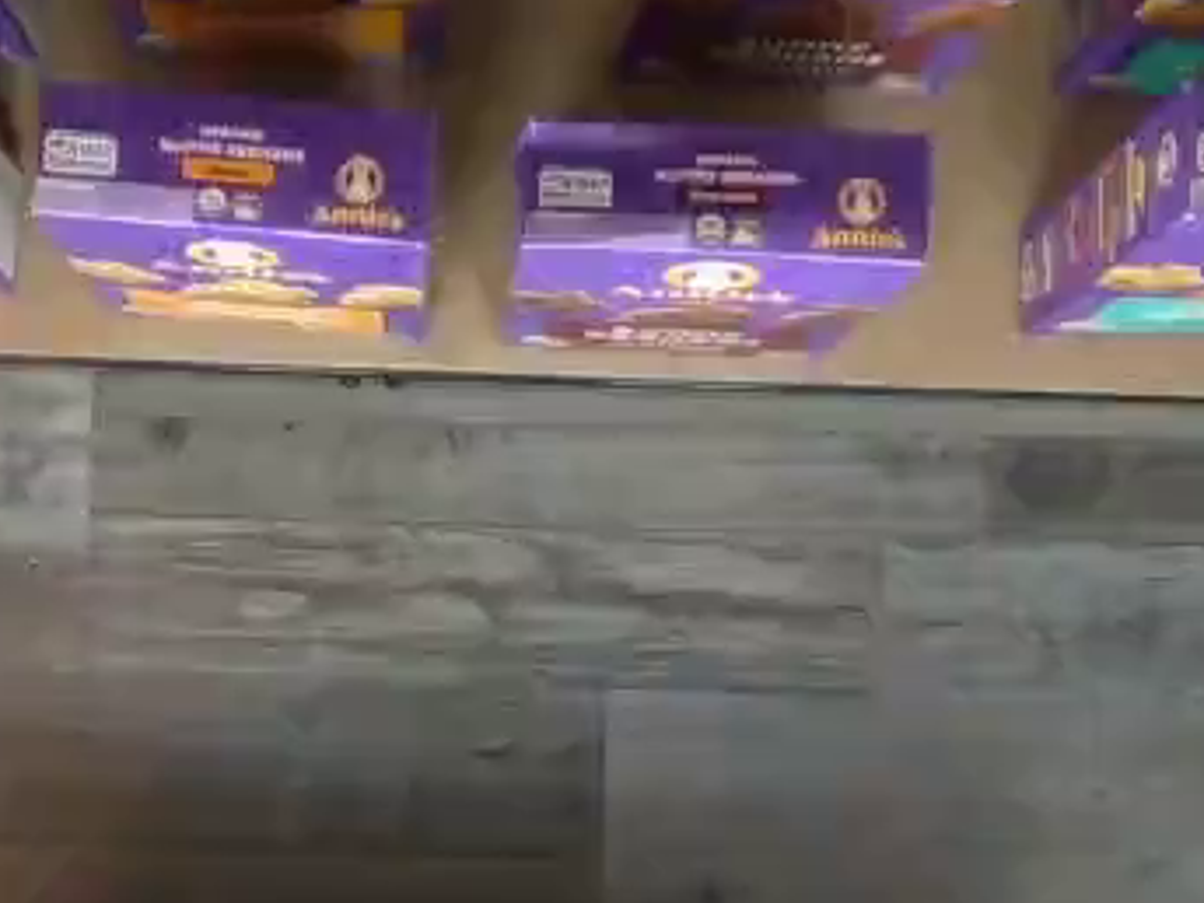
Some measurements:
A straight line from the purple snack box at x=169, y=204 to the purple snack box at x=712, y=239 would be 18.7 cm long.
